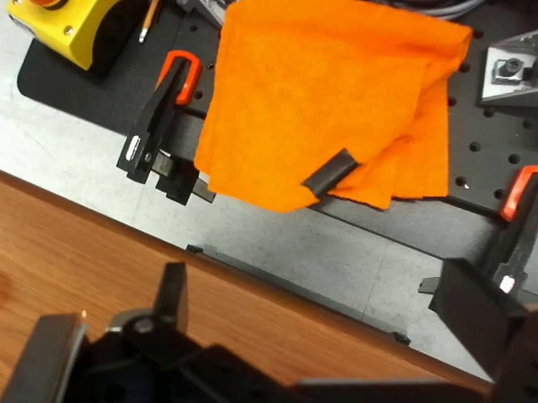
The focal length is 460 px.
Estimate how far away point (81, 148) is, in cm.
129.2
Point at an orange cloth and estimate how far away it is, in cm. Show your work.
Position in the image: (326, 95)
Opposite edges: (214, 90), (448, 126)
Apparent size = √((448 − 214)² + (126 − 90)²) = 237 px
True size ≈ 16.7 cm
Distance from the camera = focal length × true size ÷ apparent size = 460 × 16.7 ÷ 237 = 32.4 cm
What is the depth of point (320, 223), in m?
1.13
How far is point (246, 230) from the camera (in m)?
1.17
